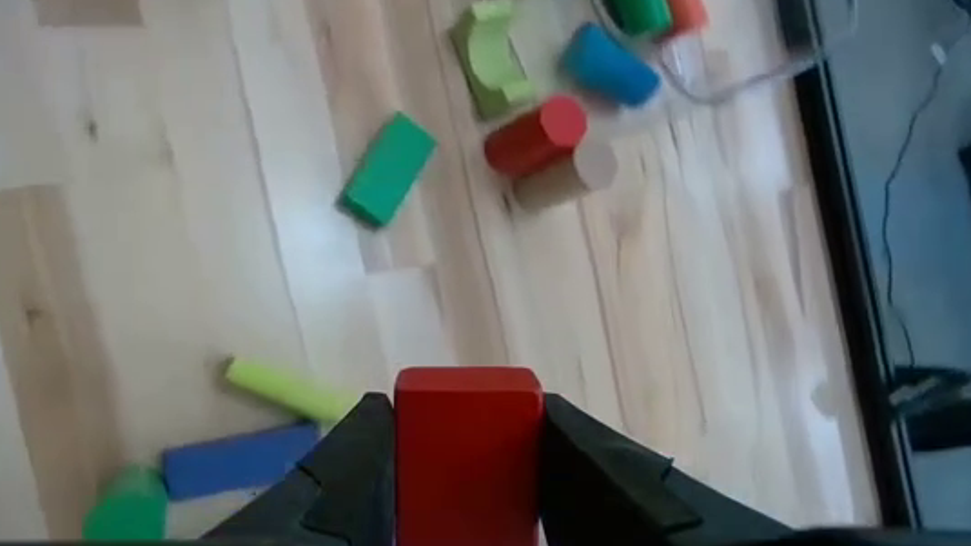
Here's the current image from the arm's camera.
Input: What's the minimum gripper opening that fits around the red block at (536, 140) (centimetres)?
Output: Approximately 3.1 centimetres
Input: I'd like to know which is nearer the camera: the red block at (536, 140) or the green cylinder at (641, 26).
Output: The red block
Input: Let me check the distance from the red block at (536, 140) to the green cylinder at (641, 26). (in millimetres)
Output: Approximately 145 millimetres
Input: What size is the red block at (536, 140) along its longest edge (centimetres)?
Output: Approximately 6.4 centimetres
